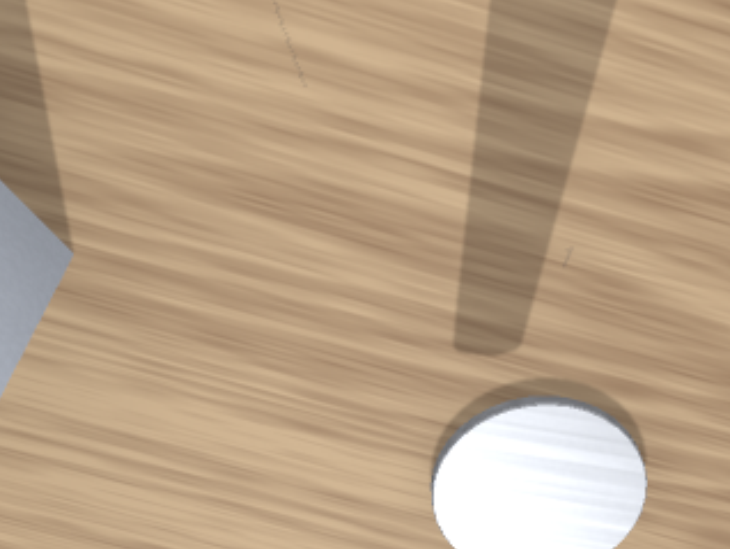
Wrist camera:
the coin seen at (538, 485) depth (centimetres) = 13.5
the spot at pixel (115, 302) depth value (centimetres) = 12.6
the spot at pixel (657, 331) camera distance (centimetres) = 12.8
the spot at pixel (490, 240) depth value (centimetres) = 12.3
